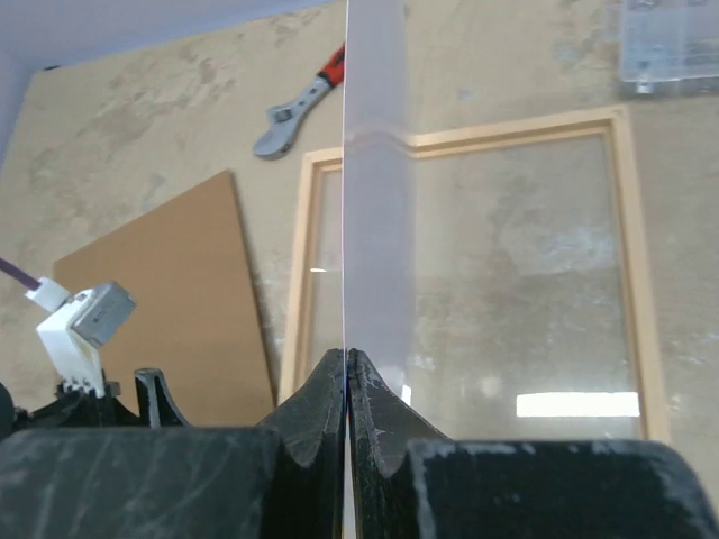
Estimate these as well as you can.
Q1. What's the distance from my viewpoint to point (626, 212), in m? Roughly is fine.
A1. Depth: 0.44 m.

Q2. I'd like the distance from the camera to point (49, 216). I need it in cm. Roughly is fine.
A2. 72 cm from the camera.

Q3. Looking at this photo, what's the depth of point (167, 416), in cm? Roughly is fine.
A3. Somewhere near 32 cm.

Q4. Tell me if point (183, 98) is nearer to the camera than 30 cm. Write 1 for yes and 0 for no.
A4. 0

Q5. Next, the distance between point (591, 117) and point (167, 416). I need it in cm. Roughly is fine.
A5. That's roughly 46 cm.

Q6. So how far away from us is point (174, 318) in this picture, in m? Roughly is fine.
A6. Close to 0.58 m.

